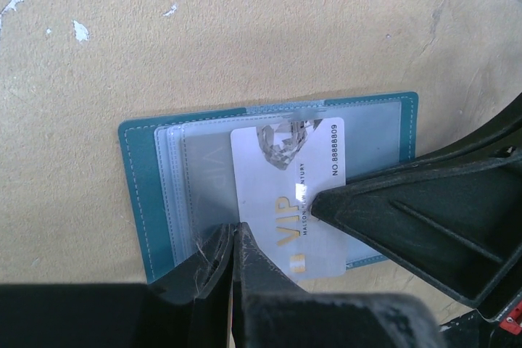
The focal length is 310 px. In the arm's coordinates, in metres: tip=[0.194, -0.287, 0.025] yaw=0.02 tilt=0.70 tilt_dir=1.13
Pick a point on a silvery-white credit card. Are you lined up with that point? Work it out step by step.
Silvery-white credit card: at (289, 159)
Where the gripper would land if lowered vertically: (224, 218)
Error right in the picture: about 0.031 m
Error up in the picture: about 0.032 m
Picture right, in the arm's axes = (cos(yaw), sin(yaw)) = (cos(0.02), sin(0.02)) = (1.000, 0.020)
Picture up, in the arm's axes = (-sin(yaw), cos(yaw)) = (-0.020, 1.000)
Move = error right * picture right + error up * picture up = 0.031 * (1.000, 0.020) + 0.032 * (-0.020, 1.000) = (0.030, 0.033) m
Goal = tip + move = (0.194, -0.287) + (0.030, 0.033) = (0.224, -0.254) m
Distance to move = sqrt(0.030^2 + 0.033^2) = 0.045 m
Lined up (within 0.02 m)? 0.045 >= 0.02, so no
